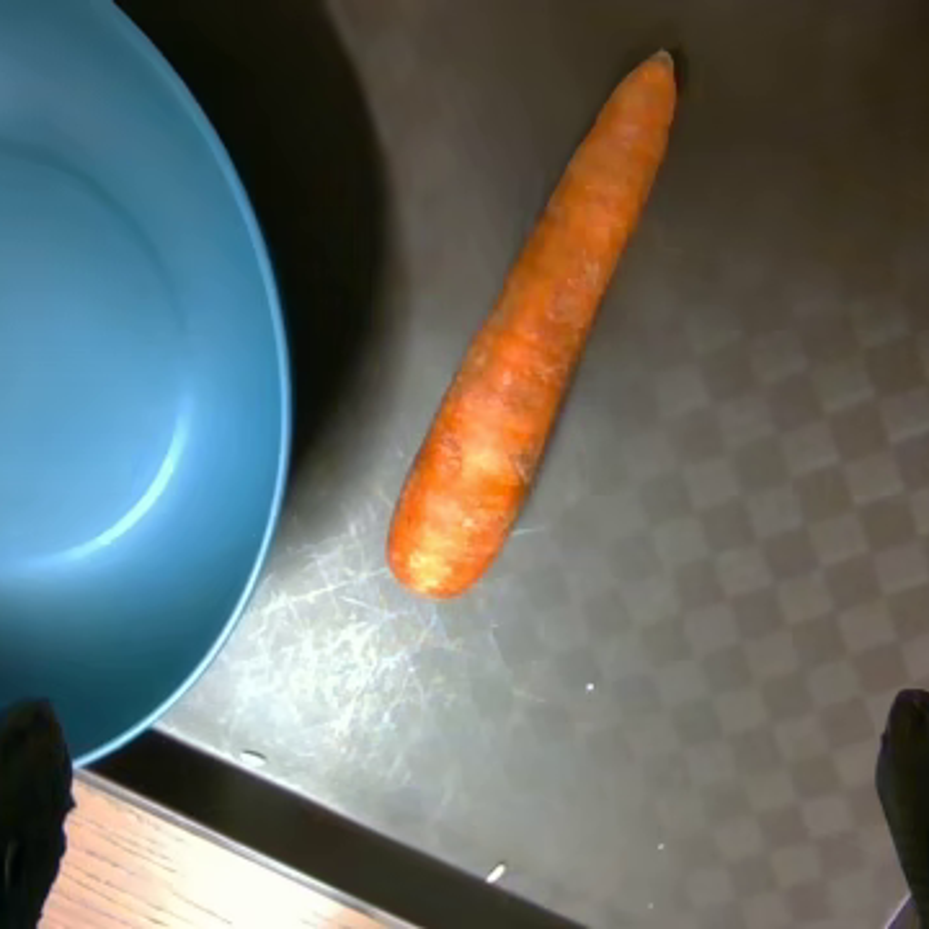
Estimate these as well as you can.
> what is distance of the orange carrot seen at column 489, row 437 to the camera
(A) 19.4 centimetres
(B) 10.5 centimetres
(A) 19.4 centimetres
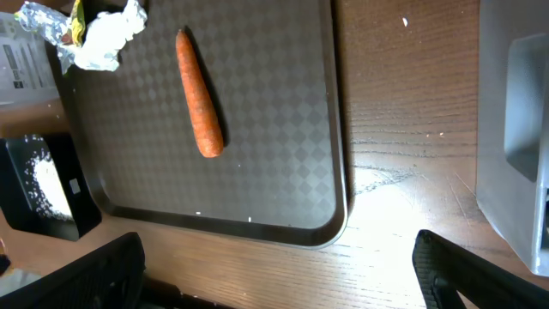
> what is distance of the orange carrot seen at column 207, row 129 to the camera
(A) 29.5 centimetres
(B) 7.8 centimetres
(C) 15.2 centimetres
(A) 29.5 centimetres
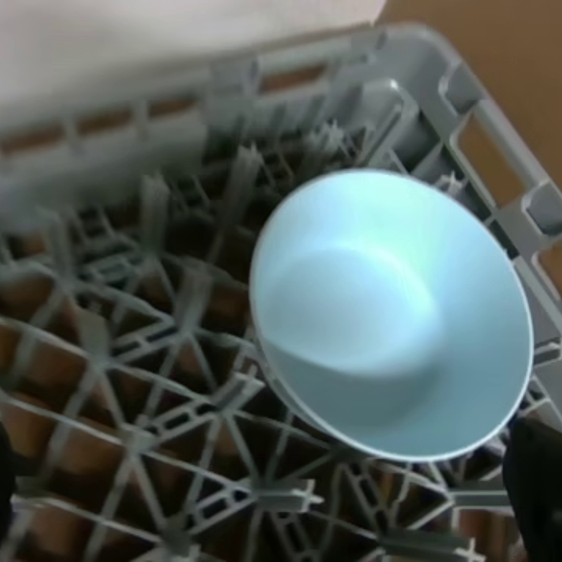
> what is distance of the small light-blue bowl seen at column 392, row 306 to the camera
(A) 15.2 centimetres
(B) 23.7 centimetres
(B) 23.7 centimetres
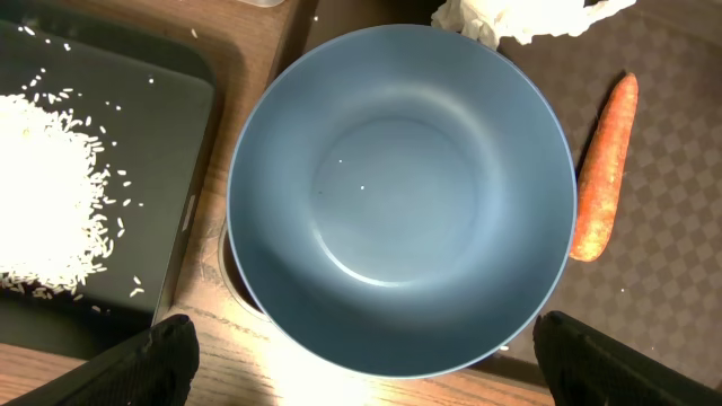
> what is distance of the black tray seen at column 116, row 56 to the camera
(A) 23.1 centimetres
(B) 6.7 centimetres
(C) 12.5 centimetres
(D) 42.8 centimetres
(A) 23.1 centimetres
